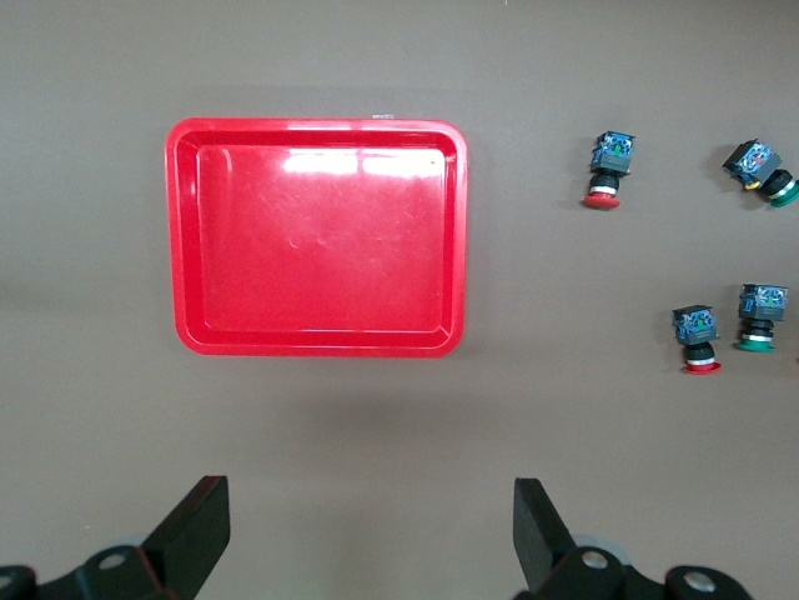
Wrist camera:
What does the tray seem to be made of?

It seems to be made of shiny plastic.

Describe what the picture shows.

A red tray sits on a plain grey surface with four small blue-and-black devices with red or green ends to its right, and black gripper fingers at the bottom edge.

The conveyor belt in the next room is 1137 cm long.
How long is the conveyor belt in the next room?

1137 cm

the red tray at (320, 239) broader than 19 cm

Yes.

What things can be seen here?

A red tray, four small blue-and-black devices, black gripper fingers

